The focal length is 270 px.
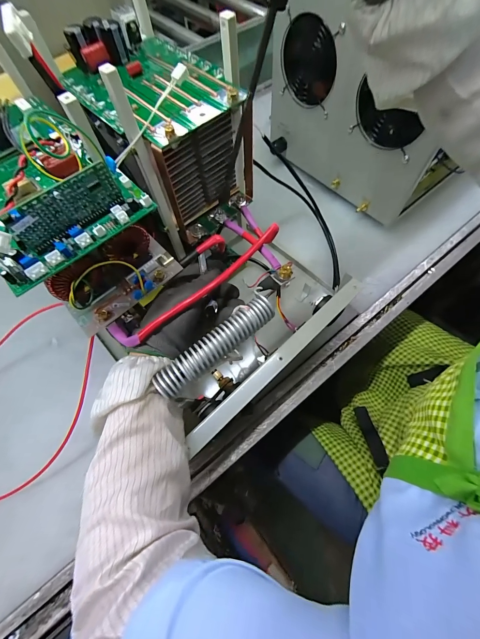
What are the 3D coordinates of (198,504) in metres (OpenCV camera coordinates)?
(-0.051, 0.230, 0.339)

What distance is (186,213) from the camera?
36.9cm

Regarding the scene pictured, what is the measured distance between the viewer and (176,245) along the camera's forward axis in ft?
1.302

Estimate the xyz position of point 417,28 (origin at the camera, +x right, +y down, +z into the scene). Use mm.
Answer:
(116, -191, 178)

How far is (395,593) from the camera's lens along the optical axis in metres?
0.129

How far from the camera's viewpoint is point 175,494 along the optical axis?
0.795 feet

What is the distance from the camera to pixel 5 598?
313 mm

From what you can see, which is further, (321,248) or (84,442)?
(321,248)

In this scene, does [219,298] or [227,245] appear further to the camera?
[227,245]

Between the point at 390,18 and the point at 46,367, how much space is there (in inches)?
22.21

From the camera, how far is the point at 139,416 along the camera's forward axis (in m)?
0.251

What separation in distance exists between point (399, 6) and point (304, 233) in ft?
1.147

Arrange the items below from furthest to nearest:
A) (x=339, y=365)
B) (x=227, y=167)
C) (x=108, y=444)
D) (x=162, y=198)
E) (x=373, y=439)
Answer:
(x=373, y=439)
(x=339, y=365)
(x=227, y=167)
(x=162, y=198)
(x=108, y=444)

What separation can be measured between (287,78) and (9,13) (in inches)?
16.98

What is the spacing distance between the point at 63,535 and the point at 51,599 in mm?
60

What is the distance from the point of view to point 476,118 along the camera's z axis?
22.0 cm

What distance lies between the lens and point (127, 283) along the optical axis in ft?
1.000

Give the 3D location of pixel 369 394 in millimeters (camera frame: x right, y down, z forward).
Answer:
(285, 166, 601)

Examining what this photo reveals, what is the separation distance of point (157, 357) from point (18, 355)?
0.317 metres

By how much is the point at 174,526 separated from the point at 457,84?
1.348 feet

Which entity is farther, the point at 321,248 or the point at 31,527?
the point at 321,248

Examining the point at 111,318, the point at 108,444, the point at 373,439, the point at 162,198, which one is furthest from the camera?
the point at 373,439

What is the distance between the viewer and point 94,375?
16.15 inches
